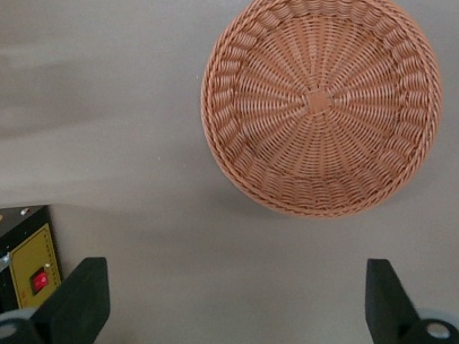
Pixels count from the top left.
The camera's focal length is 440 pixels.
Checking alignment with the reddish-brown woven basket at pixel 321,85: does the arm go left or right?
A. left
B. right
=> B
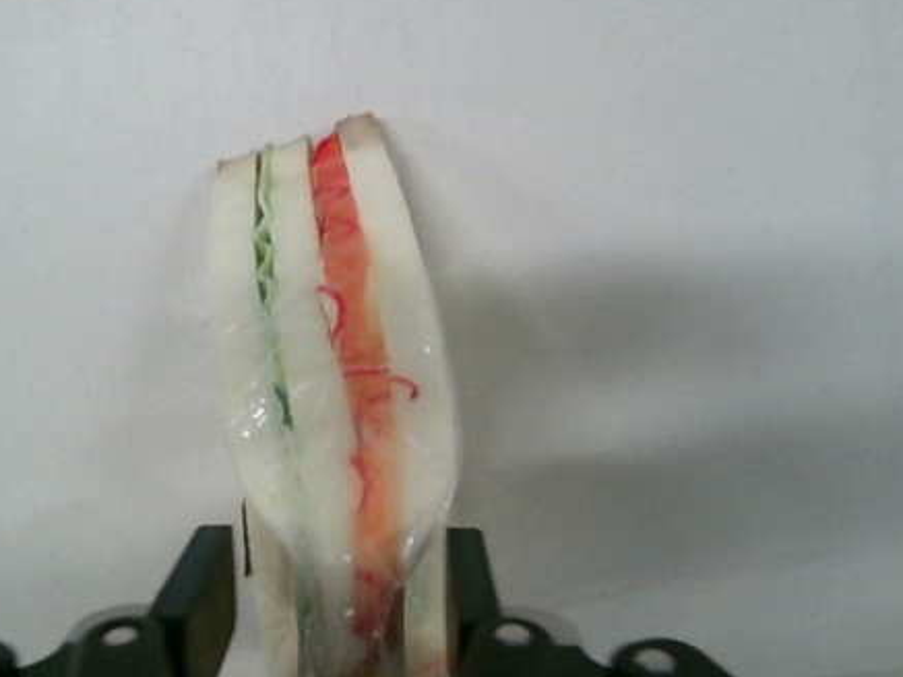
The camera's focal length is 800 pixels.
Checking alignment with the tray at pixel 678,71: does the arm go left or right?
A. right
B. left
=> A
